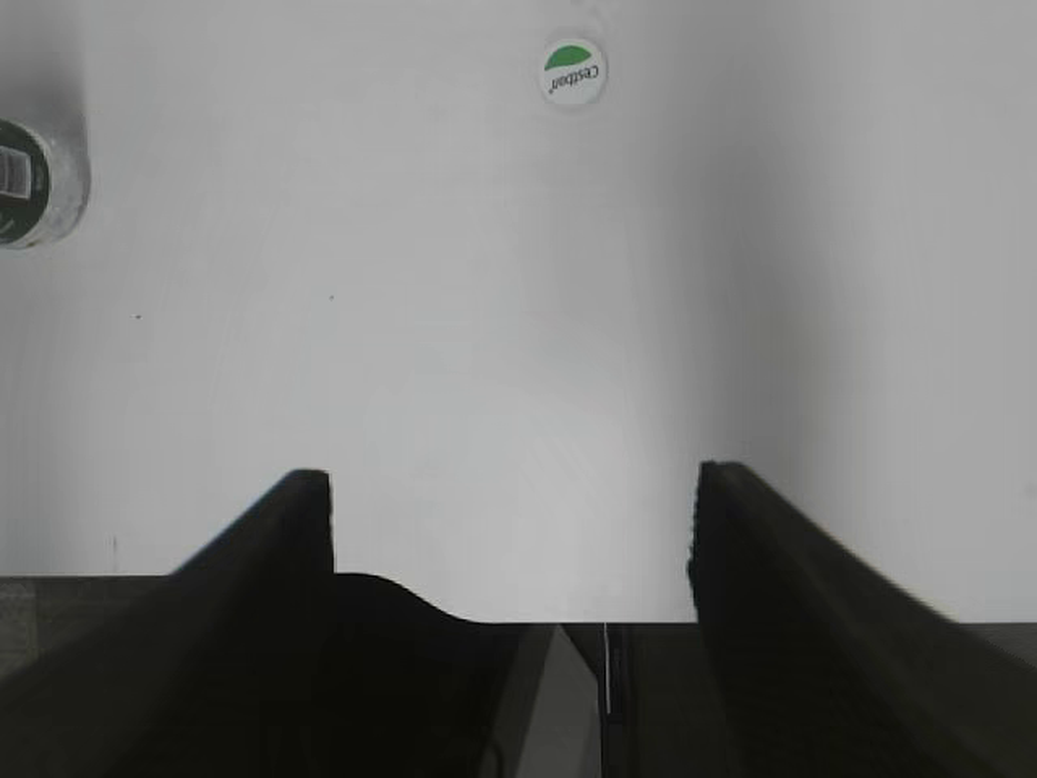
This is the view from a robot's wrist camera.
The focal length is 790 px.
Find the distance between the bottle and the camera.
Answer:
approx. 0.357 meters
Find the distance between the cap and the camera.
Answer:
approx. 0.352 meters
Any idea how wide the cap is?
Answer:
approx. 0.029 meters
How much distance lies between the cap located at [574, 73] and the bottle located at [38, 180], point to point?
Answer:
approx. 0.243 meters
